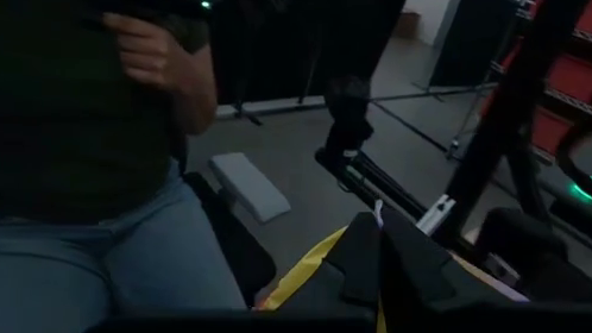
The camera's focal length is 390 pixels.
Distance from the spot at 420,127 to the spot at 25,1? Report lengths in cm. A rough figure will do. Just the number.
299

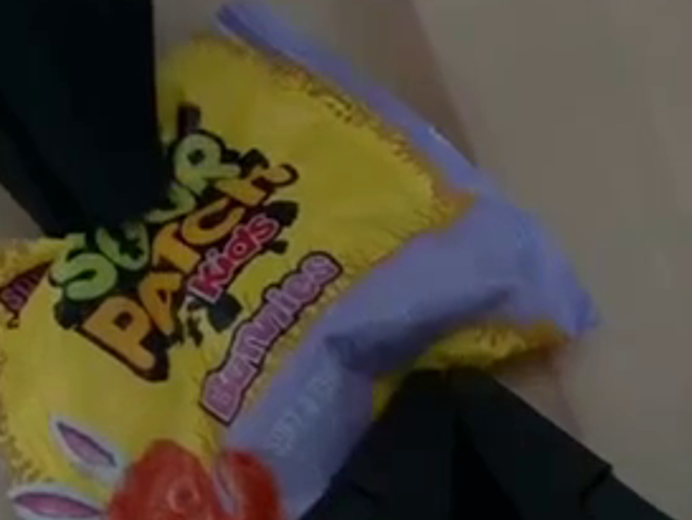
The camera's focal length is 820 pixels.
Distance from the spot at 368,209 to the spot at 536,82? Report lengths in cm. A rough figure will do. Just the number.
4

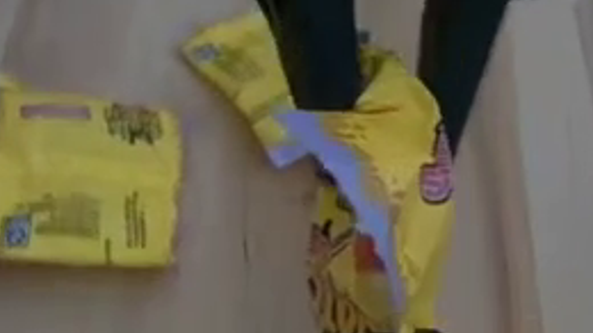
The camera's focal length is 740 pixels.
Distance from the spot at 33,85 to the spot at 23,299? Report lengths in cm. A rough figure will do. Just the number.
9

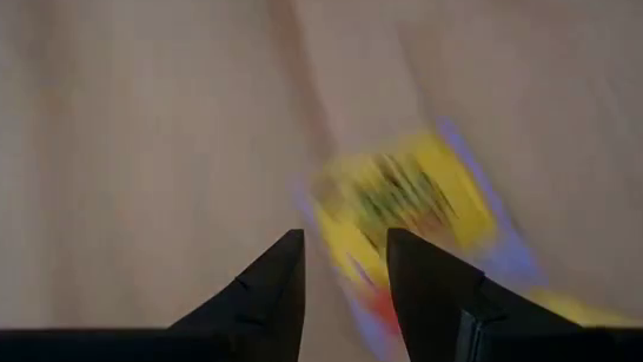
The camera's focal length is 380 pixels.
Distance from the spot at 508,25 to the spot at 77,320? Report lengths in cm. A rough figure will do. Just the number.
25

